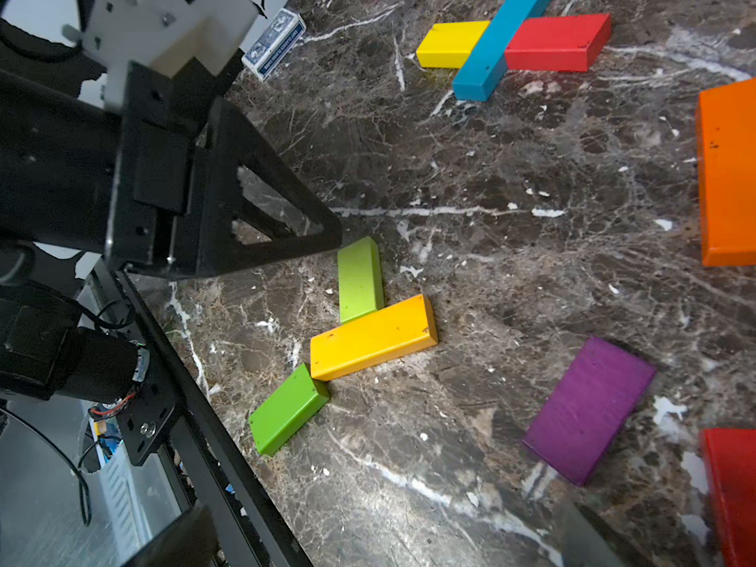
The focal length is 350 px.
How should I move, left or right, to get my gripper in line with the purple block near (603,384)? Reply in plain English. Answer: The purple block near (603,384) lies to the gripper's right.
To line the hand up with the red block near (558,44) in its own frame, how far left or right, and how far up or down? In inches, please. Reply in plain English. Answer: Aligning the claw with the red block near (558,44) in the gripper's own frame takes 4.6 in to the right and 5.4 in up.
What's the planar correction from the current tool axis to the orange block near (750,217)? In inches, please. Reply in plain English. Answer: The alignment correction needed for the orange block near (750,217) in the end effector's frame is 6.3 in to the right and 2.3 in up.
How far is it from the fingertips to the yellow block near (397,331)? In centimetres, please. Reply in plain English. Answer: The separation between the fingertips and the yellow block near (397,331) measures 13.6 cm.
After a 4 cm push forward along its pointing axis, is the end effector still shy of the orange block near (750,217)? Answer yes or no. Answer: yes
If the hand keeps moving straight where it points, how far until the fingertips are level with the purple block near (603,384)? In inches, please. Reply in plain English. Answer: Along the gripper's pointing direction, the purple block near (603,384) lies ahead of the fingertips by 2.7 in.
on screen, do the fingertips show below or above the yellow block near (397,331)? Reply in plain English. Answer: The fingertips appear below the yellow block near (397,331) in the 2D image.
